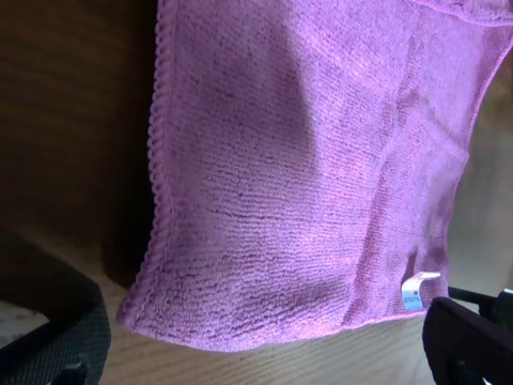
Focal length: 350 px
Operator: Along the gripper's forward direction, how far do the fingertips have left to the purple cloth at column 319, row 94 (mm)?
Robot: 78 millimetres
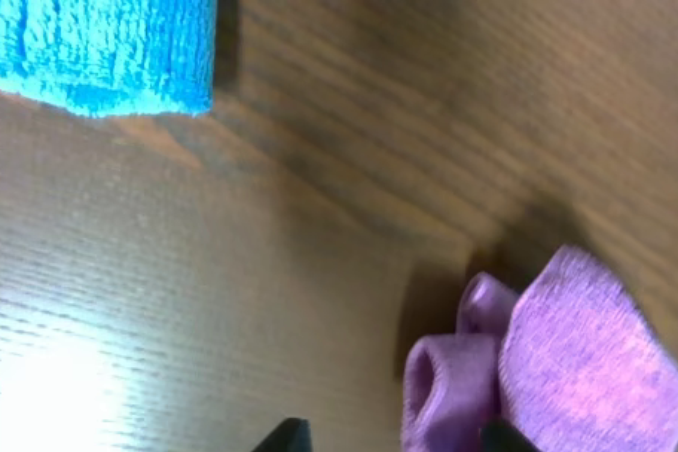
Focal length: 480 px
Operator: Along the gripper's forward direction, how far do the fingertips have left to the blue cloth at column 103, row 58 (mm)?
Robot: 83 millimetres
